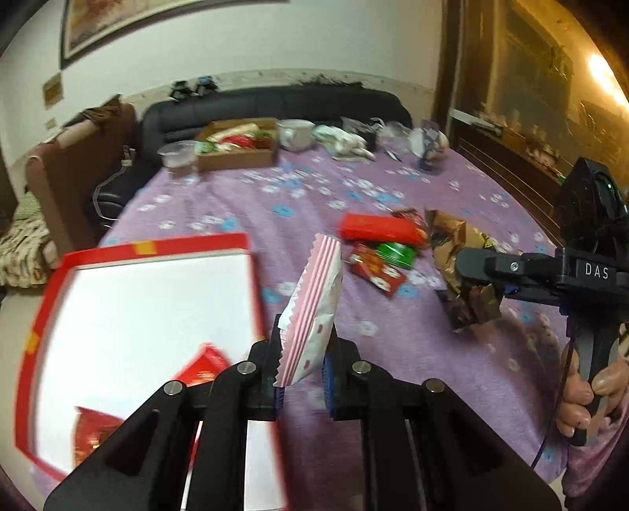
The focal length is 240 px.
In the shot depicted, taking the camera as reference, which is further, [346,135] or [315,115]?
[315,115]

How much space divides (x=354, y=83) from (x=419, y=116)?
2.116 feet

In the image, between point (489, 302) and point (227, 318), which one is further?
point (227, 318)

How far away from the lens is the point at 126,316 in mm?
191

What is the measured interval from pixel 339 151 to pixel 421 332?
428 millimetres

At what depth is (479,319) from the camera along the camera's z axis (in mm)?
141

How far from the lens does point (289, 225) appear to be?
0.32 metres

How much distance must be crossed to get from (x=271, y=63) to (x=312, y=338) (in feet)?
5.87

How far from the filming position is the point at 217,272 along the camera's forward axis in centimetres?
24.5

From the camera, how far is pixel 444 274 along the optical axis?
14.0cm

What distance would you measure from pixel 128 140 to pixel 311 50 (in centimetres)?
137.1

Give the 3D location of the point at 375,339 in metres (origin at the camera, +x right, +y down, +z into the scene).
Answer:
(0.065, 0.072, 0.201)

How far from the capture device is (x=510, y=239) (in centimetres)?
31.9

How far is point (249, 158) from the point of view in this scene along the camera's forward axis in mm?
443

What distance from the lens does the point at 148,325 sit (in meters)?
0.19

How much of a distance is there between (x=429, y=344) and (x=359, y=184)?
293 mm

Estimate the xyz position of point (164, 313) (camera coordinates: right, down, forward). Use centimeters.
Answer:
(-13.2, 5.3, 20.1)

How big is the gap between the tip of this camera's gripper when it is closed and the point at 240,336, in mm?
88

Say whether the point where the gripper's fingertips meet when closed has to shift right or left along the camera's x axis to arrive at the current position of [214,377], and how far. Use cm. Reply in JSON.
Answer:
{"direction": "left", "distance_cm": 6.5}

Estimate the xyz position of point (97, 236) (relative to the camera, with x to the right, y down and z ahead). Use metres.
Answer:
(-1.158, -0.121, 1.001)

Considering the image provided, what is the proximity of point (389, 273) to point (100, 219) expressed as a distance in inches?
53.63

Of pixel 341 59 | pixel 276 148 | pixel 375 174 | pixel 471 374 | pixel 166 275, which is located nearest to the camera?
pixel 471 374

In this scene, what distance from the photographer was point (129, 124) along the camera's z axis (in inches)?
45.28

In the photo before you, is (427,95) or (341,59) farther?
(427,95)

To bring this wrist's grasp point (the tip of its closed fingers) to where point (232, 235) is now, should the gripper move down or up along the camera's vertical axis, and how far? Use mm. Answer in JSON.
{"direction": "up", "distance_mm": 59}

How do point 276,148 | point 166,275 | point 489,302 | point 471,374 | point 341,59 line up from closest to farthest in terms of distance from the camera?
point 489,302 < point 471,374 < point 166,275 < point 276,148 < point 341,59

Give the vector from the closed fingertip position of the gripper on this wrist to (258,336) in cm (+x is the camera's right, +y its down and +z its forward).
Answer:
(-3.4, 2.7, 5.0)
